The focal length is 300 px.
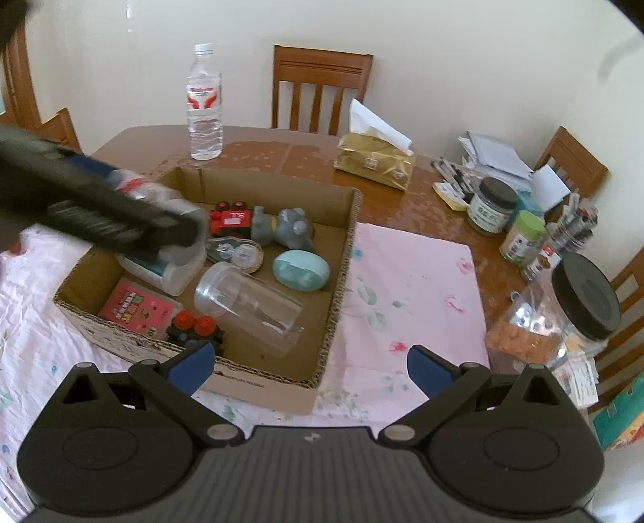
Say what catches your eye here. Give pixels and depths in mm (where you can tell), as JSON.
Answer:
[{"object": "white medicine bottle", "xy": [169, 270]}, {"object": "gold tissue pack", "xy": [376, 163], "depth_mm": 464}, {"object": "clear plastic cup", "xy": [247, 308]}, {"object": "water bottle", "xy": [205, 105]}, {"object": "red toy car", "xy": [231, 219], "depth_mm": 333}, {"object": "pale teal oval case", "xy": [300, 270], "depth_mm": 295}]

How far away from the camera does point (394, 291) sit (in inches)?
13.28

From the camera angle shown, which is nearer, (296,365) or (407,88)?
(296,365)

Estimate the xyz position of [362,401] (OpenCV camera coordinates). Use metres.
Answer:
(0.046, 0.113, 0.251)

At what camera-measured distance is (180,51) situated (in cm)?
94.2

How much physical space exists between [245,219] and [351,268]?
0.452 feet

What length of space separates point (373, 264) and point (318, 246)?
7.1cm

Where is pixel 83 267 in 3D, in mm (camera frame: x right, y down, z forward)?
(-225, -8, 233)

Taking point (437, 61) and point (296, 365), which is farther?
point (437, 61)

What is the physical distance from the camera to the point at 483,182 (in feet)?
1.316

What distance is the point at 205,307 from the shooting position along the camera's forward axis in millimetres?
246

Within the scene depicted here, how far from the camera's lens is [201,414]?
0.203 ft

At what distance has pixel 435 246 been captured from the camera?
395 mm

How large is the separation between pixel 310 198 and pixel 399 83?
3.266ft

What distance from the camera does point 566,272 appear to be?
0.187 metres

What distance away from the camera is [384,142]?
0.463 m

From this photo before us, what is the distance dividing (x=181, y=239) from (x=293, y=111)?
113.7 cm

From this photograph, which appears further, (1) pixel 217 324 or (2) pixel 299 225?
(2) pixel 299 225
